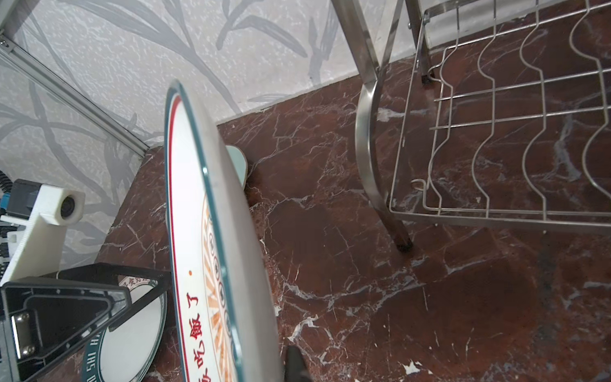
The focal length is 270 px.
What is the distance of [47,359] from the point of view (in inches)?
6.77

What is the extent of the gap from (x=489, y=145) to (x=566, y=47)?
0.131 metres

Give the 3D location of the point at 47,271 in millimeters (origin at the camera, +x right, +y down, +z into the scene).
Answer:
(-236, 68, 222)

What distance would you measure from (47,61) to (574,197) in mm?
942

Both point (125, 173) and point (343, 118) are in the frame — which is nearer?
point (343, 118)

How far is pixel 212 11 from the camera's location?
18.35 inches

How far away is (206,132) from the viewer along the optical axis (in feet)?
0.254

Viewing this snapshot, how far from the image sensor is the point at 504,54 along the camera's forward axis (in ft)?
1.224

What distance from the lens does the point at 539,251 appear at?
259 mm

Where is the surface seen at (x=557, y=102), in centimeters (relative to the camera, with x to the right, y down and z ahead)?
(25.1, -8.3, 31.6)

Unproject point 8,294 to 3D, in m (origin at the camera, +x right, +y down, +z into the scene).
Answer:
(-0.211, 0.069, 0.169)

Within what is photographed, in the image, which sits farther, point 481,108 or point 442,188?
point 481,108

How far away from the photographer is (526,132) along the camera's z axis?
0.314 m

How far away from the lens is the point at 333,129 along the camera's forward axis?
0.447m

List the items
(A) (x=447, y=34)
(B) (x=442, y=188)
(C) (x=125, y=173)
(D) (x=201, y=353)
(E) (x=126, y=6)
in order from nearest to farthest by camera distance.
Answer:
1. (D) (x=201, y=353)
2. (B) (x=442, y=188)
3. (A) (x=447, y=34)
4. (E) (x=126, y=6)
5. (C) (x=125, y=173)

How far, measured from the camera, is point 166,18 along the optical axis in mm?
484

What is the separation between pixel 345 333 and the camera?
291 millimetres

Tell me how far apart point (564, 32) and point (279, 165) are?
0.370 meters

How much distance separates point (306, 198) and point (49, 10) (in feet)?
1.996

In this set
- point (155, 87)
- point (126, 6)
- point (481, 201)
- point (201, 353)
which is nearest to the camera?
point (201, 353)

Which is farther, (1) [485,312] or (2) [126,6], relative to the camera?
(2) [126,6]

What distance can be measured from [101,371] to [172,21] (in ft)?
1.907

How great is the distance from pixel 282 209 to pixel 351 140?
139mm
